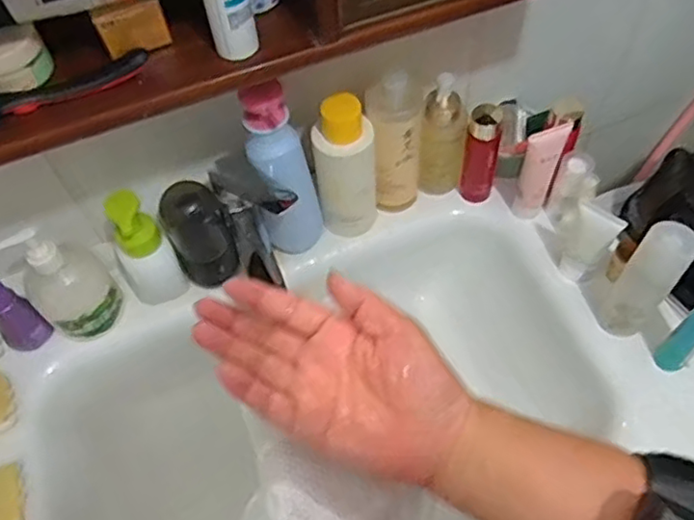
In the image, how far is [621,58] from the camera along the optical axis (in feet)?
3.575

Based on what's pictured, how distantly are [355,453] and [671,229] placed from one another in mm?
405

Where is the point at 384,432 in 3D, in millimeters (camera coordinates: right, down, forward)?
(20, 93, 344)

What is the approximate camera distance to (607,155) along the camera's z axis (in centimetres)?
122.6

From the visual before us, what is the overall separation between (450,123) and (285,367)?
44.1 cm

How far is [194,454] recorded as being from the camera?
2.607 ft

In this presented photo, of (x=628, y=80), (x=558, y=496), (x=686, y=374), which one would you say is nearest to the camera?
(x=558, y=496)

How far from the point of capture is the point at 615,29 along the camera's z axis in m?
1.051

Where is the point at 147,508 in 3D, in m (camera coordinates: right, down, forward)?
(-0.228, 0.285, 0.728)

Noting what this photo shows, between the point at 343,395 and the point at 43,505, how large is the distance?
1.506 ft

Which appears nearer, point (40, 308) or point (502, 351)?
point (40, 308)

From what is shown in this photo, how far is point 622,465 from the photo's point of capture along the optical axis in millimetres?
327

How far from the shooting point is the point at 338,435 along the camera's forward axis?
34.9 centimetres

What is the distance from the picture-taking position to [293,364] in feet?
1.230

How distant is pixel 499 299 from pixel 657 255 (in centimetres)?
25.4

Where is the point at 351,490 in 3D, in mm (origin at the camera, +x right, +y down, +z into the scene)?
(3, 135, 373)

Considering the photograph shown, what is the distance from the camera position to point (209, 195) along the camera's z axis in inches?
26.38

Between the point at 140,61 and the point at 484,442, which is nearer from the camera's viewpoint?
the point at 484,442

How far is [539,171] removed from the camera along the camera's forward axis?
0.709 meters

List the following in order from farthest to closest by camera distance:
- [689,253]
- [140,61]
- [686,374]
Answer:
[686,374]
[689,253]
[140,61]

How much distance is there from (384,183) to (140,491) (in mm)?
456

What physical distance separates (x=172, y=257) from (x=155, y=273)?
2.7 centimetres

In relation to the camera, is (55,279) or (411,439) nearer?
(411,439)
